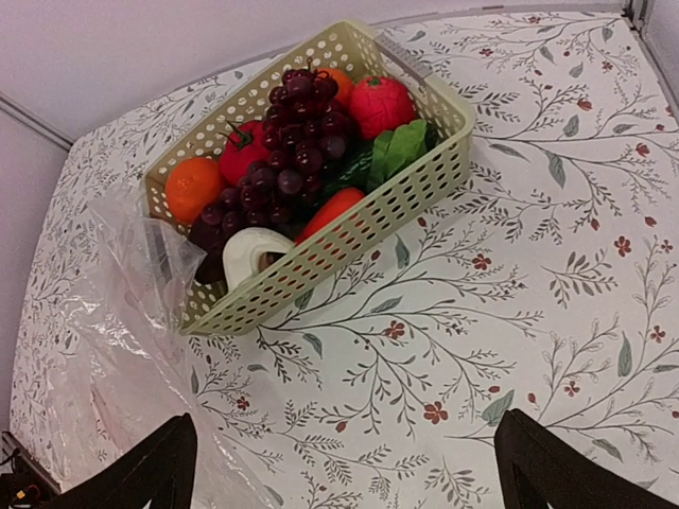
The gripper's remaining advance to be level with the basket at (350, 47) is 34.8 centimetres.
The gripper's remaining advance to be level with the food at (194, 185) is 27.6 centimetres.
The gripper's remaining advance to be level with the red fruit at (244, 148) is 27.4 centimetres.
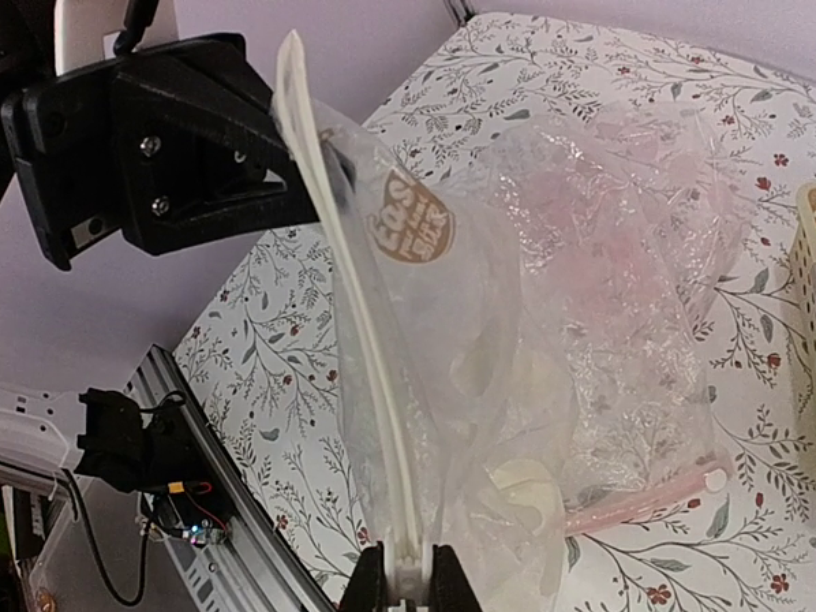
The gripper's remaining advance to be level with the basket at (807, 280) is 17.2 centimetres.
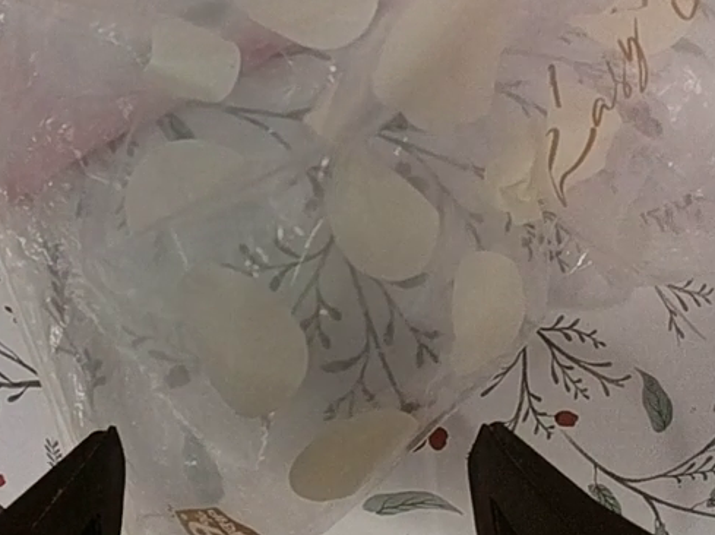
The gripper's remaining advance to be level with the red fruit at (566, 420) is 2.7 centimetres.
